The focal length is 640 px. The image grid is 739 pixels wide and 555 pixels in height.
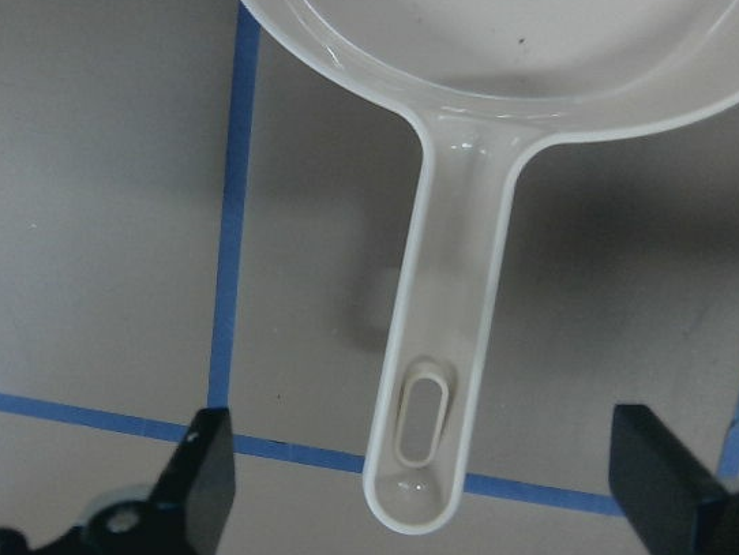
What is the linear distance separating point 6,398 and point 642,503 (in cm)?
29.4

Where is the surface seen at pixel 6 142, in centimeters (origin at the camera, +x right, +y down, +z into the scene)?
(-16.0, -5.9, 28.0)

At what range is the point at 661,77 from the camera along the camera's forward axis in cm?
24.3

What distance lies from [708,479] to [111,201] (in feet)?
0.832

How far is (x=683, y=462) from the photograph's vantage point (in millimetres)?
115

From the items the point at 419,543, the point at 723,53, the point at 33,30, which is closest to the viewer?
the point at 723,53

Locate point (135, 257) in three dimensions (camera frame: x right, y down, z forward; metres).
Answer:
(-0.105, -0.009, 0.288)

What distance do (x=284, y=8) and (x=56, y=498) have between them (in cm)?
26.0

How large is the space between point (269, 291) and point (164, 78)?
0.101 metres

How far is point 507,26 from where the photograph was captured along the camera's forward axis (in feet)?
0.809

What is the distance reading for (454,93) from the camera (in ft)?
0.829

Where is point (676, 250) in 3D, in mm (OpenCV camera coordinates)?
(129, -11, 266)

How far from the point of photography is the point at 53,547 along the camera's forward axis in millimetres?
101

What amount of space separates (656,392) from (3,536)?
0.259m

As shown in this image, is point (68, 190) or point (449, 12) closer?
point (449, 12)

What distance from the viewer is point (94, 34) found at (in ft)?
0.870

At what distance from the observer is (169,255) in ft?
0.940

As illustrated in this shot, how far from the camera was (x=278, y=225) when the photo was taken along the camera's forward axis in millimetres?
278

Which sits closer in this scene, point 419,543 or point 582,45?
point 582,45

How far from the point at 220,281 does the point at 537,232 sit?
5.55 inches

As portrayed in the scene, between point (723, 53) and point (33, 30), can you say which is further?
point (33, 30)

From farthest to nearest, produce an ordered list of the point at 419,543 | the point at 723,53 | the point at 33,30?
the point at 419,543, the point at 33,30, the point at 723,53

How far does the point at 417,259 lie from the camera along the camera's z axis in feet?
0.686
